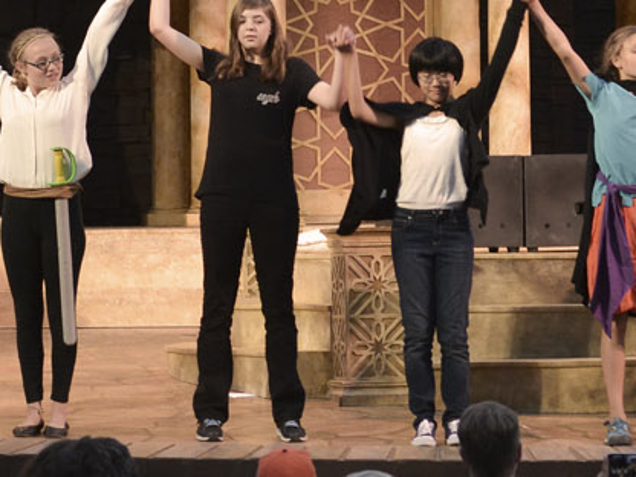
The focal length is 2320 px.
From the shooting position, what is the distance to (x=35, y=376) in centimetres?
715

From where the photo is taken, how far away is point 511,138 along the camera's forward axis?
1093 cm

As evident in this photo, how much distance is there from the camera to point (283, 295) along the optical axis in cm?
701

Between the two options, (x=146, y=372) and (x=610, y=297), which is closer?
(x=610, y=297)

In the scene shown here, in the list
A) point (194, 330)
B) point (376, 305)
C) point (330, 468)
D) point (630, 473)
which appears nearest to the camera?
point (630, 473)

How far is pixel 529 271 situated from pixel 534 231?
23 centimetres

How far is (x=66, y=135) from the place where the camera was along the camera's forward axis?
7.03 m

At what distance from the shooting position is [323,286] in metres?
8.34

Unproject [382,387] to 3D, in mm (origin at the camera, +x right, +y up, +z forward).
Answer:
(223, -509, 7915)

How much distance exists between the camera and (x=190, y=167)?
12.8 meters

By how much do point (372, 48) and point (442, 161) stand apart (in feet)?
14.9

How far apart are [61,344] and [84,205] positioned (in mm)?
10207

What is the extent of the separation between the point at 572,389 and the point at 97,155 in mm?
9981

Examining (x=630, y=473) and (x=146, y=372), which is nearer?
(x=630, y=473)

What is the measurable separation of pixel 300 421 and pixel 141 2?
8.05 m

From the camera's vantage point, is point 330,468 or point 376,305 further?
point 376,305

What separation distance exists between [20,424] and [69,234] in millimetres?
643

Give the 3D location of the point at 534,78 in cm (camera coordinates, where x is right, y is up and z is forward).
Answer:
(165, 122, 1756)

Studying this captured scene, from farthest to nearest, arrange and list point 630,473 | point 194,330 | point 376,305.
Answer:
point 194,330
point 376,305
point 630,473

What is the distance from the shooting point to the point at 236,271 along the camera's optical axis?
7.05 metres

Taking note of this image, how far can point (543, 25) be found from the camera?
680 cm

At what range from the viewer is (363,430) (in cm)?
727

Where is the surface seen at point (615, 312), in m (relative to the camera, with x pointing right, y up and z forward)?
(0.89, -0.22, 6.89)
